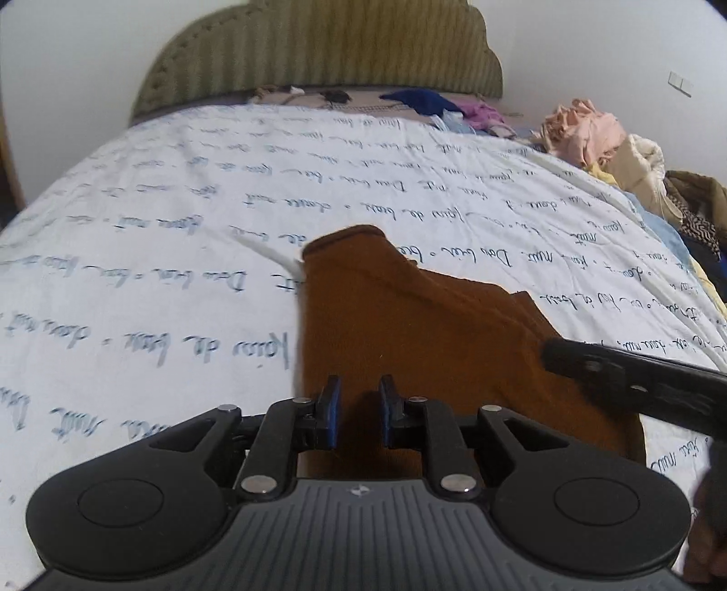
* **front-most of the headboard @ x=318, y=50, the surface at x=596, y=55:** the headboard @ x=318, y=50
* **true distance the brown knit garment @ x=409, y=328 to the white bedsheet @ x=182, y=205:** 26 centimetres
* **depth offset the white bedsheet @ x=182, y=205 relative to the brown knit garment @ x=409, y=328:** 11 centimetres
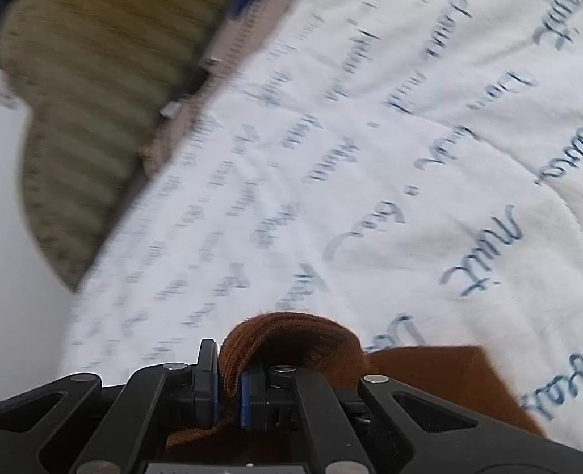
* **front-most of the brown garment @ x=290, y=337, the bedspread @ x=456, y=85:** the brown garment
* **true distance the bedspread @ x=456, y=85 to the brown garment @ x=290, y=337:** 18 centimetres
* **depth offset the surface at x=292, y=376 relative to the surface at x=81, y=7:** -90 centimetres
